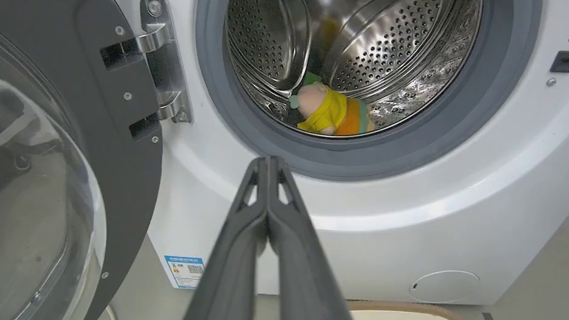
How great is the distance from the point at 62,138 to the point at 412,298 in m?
0.583

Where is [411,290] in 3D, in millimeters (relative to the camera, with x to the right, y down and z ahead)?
(219, 230, 535)

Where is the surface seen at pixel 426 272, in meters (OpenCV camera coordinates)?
(0.227, 0.182, 0.496)

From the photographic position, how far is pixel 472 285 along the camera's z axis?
0.514m

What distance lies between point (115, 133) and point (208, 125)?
0.119 metres

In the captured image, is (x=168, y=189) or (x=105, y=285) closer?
(x=105, y=285)

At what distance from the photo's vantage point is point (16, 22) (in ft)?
0.593

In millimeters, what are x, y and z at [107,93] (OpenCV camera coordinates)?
(-155, -58, 250)

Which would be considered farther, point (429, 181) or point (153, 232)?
point (153, 232)

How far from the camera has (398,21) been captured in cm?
61.9

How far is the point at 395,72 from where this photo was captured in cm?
65.5

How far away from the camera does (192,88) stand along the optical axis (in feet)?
1.111

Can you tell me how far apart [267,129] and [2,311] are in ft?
1.071

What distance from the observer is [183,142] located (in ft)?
1.256

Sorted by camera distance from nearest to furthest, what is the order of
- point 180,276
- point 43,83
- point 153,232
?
point 43,83 → point 153,232 → point 180,276

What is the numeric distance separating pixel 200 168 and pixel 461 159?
0.334 meters

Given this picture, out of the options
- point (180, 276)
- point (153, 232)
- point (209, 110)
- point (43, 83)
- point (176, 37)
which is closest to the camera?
point (43, 83)

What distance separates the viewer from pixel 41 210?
24.7 centimetres

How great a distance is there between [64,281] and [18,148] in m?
0.115

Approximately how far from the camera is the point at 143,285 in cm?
62.0

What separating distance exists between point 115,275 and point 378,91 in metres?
0.587

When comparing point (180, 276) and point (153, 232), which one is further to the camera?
point (180, 276)

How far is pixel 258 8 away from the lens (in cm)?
60.2
